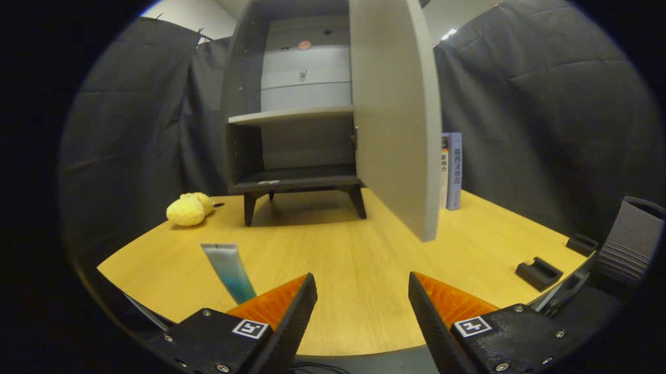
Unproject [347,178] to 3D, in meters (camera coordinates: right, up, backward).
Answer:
(0.036, 0.023, -0.520)

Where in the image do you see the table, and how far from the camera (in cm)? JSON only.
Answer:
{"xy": [360, 264], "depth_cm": 35.1}

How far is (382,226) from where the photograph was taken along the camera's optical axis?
1.707 ft

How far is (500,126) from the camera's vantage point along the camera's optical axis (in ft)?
2.481

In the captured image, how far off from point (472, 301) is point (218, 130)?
117.5cm

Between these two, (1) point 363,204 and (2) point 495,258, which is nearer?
(2) point 495,258

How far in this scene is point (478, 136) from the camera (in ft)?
2.987

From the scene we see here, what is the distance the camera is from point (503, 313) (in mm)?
51

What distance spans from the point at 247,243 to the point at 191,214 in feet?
0.877

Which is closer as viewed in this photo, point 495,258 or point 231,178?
point 495,258

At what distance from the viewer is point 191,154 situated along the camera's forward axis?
0.955 m

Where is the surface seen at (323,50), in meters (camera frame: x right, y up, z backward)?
(-0.064, 0.612, -0.663)

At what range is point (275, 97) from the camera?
0.698 meters

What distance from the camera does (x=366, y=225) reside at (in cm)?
53.5

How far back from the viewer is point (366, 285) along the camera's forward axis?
285mm

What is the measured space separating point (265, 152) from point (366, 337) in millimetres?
722

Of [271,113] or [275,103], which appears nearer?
[271,113]

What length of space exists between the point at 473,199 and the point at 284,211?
69.9 cm
